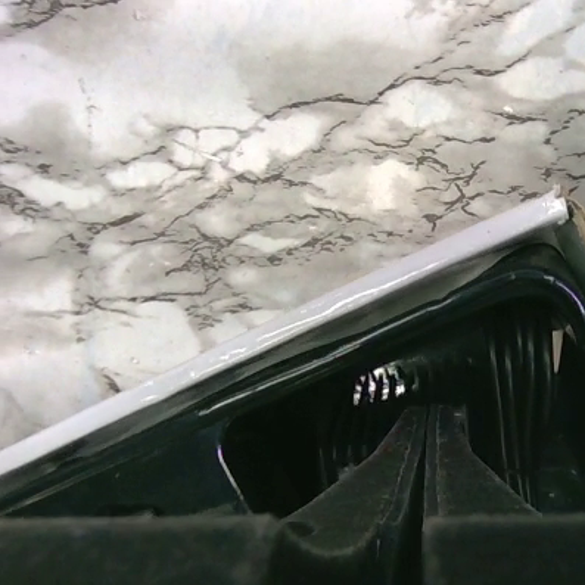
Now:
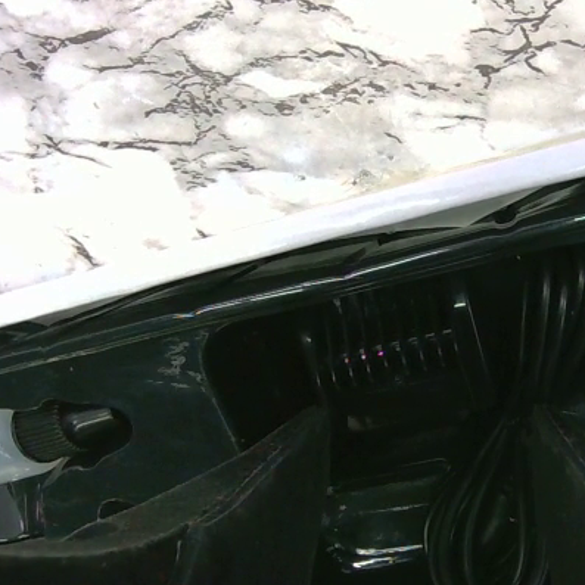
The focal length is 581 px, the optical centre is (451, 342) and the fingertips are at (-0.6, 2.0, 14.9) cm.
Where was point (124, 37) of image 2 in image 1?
[150, 218]
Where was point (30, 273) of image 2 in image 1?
[71, 408]
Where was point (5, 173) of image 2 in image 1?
[55, 327]
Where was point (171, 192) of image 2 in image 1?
[186, 332]
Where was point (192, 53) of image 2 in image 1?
[202, 225]
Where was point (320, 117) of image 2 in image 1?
[303, 264]
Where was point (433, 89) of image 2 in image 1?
[391, 235]
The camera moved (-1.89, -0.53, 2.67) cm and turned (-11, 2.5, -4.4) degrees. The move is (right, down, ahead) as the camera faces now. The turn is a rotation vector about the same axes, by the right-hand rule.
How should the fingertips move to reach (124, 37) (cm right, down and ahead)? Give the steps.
In image 1: (150, 218)
Lens distortion: too large to triangulate
Depth by eye ~ 15.0 cm
Right of the camera ~ -8.6 cm
Down from the camera ~ -8.0 cm
Offset = (right, down, depth) - fingertips = (-8.6, -8.0, 15.0) - (-0.6, 2.0, 14.9) = (-8.0, -10.0, 0.1) cm
Between the fingers? no
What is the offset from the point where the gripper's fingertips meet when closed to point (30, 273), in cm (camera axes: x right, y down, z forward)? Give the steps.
In image 1: (71, 408)
Lens distortion: small
Without the rotation = (71, 408) rotated by (11, -2.5, 4.4) degrees = (33, 265)
Disparity in y = 265 - 273 = -8 px, too small to triangulate
Depth by eye ~ 17.5 cm
Right of the camera ~ -12.9 cm
Down from the camera ~ -2.1 cm
Offset = (right, down, depth) - fingertips = (-12.9, -2.1, 17.5) - (-0.6, 2.0, 14.9) = (-12.3, -4.1, 2.6) cm
Between the fingers? no
